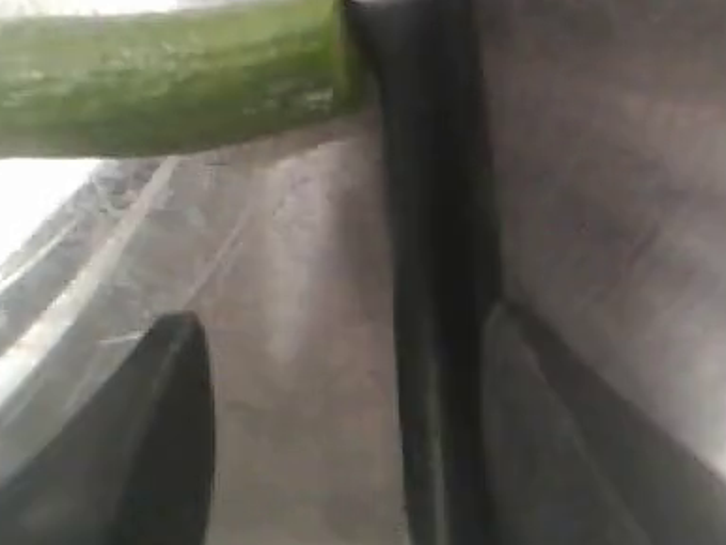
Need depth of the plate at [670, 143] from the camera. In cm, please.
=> 14.4 cm.
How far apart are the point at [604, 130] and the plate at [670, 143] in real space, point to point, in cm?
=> 1.0 cm.
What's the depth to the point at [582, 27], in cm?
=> 14.2 cm.
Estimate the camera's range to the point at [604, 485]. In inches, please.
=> 3.2 in.
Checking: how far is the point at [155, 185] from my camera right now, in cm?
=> 15.8 cm.
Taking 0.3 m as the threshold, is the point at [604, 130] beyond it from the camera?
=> No.
